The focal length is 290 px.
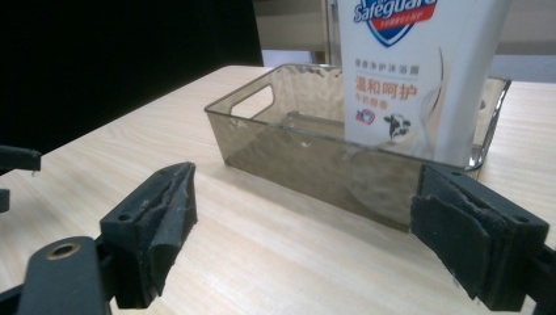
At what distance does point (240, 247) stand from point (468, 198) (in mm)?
207

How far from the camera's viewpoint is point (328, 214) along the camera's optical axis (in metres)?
0.264

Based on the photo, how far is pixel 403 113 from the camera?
179 mm

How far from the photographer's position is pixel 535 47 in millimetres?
1231

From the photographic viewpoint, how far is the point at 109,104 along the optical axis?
1.254 meters

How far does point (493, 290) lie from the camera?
2.63 inches

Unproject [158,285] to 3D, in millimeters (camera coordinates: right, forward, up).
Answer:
(-30, 71, -32)

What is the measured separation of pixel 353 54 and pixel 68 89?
1.295 metres

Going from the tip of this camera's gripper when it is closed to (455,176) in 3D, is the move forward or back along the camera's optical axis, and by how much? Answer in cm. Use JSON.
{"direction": "back", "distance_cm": 3.0}

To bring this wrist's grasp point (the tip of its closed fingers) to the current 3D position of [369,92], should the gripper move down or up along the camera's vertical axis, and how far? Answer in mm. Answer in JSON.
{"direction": "up", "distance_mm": 50}

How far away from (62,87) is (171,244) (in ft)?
4.403

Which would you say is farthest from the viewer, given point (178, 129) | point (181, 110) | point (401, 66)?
point (181, 110)

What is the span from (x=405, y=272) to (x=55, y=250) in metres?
0.212

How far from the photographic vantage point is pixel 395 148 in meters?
0.197

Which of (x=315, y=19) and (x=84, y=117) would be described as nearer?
(x=84, y=117)

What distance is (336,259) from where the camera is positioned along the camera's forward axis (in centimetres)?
22.5

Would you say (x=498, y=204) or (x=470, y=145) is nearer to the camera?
(x=498, y=204)

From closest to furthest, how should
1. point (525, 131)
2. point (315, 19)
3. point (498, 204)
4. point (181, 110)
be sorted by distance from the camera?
point (498, 204)
point (525, 131)
point (181, 110)
point (315, 19)

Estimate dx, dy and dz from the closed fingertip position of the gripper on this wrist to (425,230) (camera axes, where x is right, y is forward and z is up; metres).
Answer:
(0.038, -0.022, -0.017)

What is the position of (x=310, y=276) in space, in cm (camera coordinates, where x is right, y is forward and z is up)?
(2.5, 21.7, -9.1)

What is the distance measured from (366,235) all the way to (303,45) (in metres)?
1.778

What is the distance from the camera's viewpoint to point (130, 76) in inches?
51.02

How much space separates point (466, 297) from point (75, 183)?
0.453 metres

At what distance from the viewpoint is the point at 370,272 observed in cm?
21.1

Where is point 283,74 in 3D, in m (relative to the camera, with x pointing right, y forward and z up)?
(0.009, 0.404, 0.118)

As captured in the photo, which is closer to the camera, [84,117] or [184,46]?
[84,117]

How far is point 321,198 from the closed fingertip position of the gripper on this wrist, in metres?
0.172
